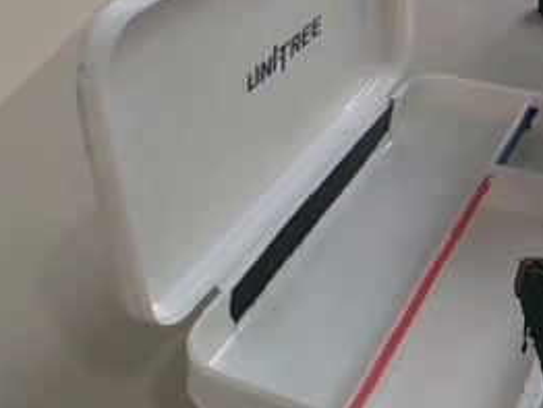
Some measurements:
How far is the case @ [359, 293] from me, looking through this camera? Reply in plain English.
=> It's about 0.262 metres away.
How much farther from the viewer is the spot at pixel [407, 123] than the spot at pixel [299, 125]? Reply in plain English.
=> That's about 0.054 metres.
What's the range from the camera to the spot at pixel [430, 249]? Reply in plain English.
=> 0.278 metres.
Which has more distance from the camera: the spot at pixel [247, 255] or the spot at pixel [146, 276]? Reply in plain English.
=> That's the spot at pixel [247, 255].
